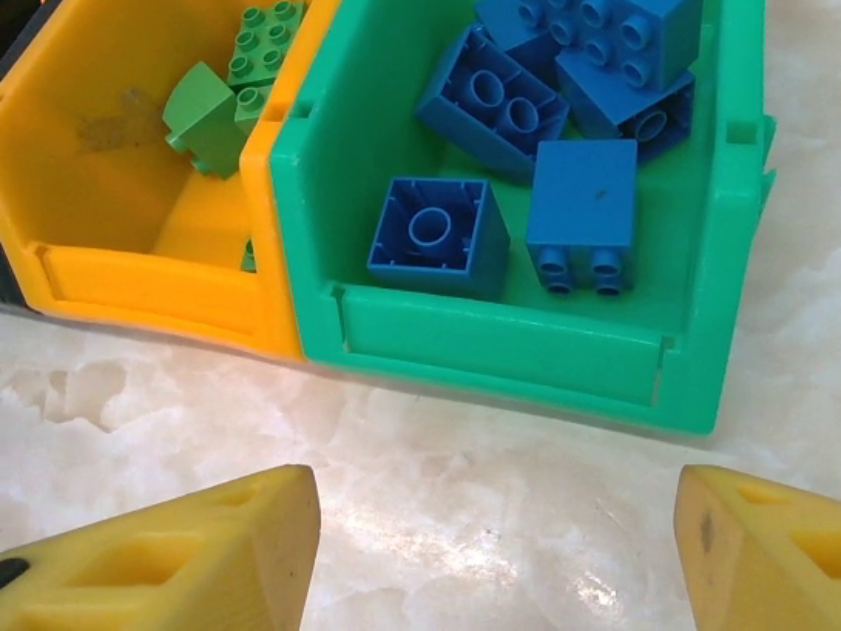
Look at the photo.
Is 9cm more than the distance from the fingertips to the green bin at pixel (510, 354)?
Yes.
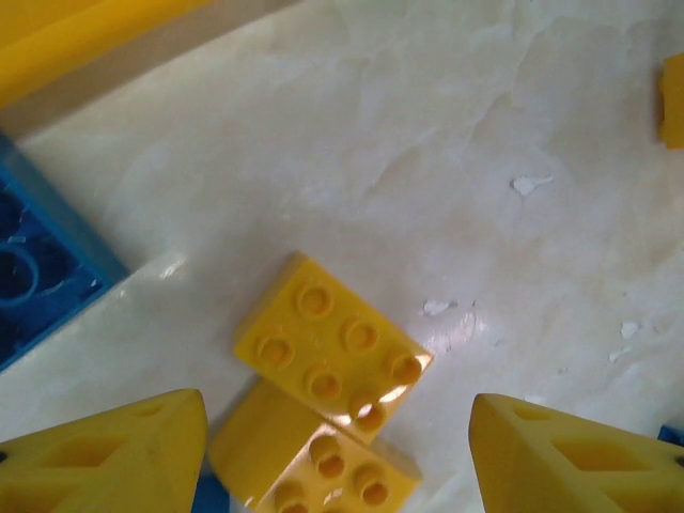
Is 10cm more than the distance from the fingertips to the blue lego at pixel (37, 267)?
Yes.
